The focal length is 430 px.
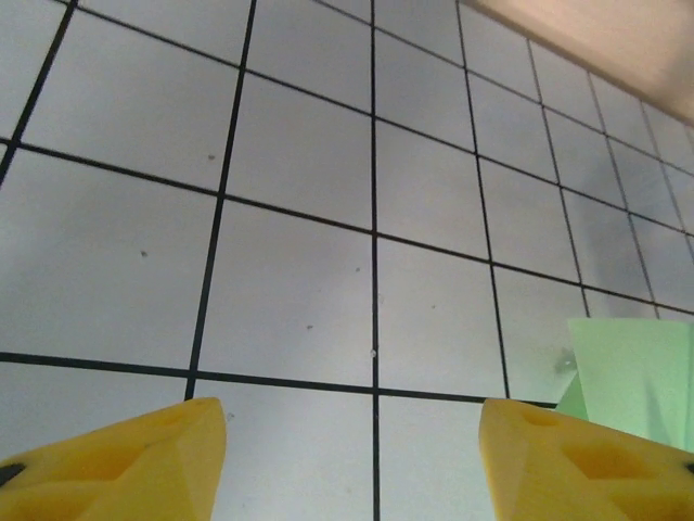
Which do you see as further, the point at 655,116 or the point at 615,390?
the point at 655,116

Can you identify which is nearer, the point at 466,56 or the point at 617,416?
the point at 617,416

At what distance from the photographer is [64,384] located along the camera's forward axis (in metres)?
0.180

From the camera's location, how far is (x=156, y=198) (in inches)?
8.93

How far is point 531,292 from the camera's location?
0.329 meters

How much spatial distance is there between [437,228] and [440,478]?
0.162 meters

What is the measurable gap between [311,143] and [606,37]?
44.5cm

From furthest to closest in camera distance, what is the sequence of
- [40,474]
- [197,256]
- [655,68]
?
1. [655,68]
2. [197,256]
3. [40,474]

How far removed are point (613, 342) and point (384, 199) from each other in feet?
0.568

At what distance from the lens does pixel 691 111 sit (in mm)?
612

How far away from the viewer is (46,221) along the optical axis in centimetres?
19.9

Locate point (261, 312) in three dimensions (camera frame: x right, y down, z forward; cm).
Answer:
(-4.4, 2.6, 22.9)

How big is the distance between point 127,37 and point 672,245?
0.534 meters

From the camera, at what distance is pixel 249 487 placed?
19.6cm

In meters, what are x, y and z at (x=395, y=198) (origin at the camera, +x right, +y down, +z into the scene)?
(0.035, -0.046, 0.302)

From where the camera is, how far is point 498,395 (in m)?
0.278

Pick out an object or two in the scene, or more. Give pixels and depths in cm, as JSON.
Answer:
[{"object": "green paper", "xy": [635, 375], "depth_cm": 26.0}]

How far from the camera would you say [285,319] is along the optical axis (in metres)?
0.234
